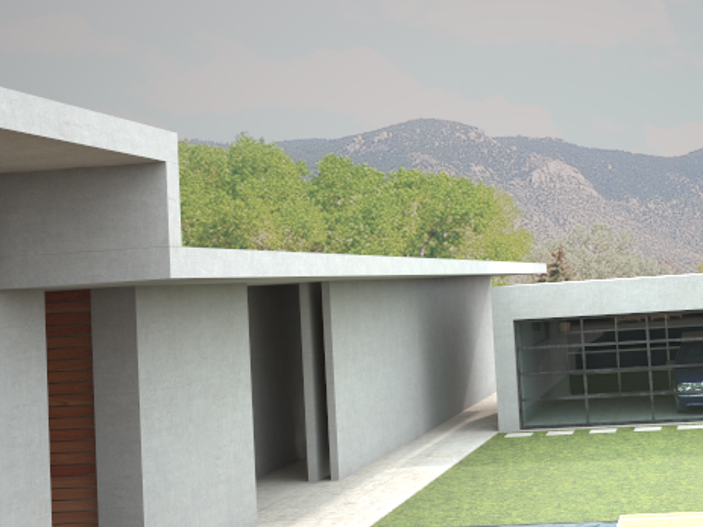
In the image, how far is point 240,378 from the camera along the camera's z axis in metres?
16.6

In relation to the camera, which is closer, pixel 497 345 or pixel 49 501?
pixel 49 501

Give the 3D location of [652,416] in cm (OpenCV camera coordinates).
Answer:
(571, 293, 2528)

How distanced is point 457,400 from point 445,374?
4.57 feet

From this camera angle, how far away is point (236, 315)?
16573mm

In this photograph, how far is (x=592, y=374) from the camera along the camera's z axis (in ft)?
84.0

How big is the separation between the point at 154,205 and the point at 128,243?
362 mm

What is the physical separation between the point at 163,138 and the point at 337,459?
10602 millimetres

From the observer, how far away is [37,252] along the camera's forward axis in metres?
11.1

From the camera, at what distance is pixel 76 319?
46.7 ft

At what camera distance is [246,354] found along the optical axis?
55.3ft

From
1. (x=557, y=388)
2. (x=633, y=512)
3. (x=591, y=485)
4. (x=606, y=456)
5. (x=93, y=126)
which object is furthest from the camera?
(x=557, y=388)

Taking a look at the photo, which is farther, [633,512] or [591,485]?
[591,485]

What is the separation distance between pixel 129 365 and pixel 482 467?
8589mm

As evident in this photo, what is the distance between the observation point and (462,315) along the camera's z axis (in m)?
31.3

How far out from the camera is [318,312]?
69.5 ft

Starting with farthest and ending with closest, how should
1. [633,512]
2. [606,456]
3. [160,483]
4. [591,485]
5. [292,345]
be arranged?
1. [292,345]
2. [606,456]
3. [591,485]
4. [633,512]
5. [160,483]

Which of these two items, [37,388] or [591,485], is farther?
[591,485]

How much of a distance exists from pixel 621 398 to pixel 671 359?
1.22 metres

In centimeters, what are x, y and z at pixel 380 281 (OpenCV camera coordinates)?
(52, 32, 2371)

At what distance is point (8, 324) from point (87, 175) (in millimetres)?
1436

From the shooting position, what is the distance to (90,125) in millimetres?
9528

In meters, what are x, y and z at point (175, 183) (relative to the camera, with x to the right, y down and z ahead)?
(-1.39, -0.65, 10.95)
